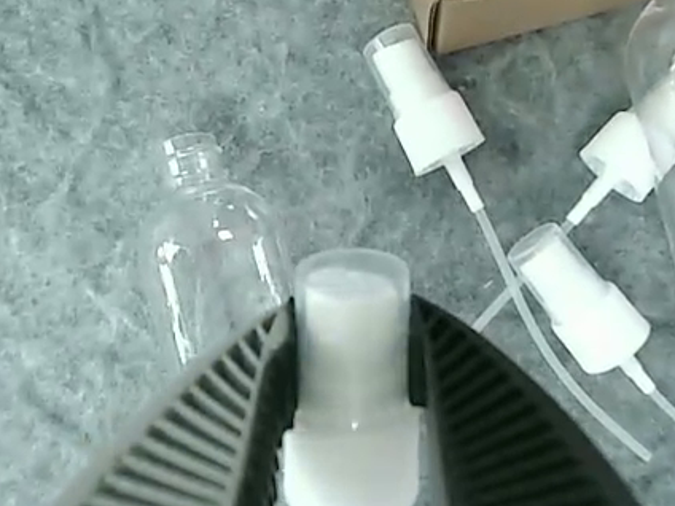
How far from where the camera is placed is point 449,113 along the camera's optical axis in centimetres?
20.4

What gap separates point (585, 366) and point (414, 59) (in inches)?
3.98

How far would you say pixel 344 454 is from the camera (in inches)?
4.98

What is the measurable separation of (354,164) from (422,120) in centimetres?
2.7

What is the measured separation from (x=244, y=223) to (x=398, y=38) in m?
0.073

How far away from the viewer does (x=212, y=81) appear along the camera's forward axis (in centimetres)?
22.6

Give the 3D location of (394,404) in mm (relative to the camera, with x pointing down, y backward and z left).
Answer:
(27, -126, -10)

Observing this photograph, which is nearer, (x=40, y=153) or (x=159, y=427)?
(x=159, y=427)

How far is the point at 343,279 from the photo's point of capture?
12.4 centimetres

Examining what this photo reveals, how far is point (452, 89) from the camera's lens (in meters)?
0.216

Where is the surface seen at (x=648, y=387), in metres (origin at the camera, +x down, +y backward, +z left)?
(0.040, -0.205, -0.091)

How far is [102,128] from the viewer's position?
0.231m

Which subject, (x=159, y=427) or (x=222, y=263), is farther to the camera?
(x=222, y=263)

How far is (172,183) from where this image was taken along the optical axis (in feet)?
0.744

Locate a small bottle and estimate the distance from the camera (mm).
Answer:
[214,242], 224 mm

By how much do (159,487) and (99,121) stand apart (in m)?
0.165

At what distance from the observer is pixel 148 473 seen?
93 millimetres
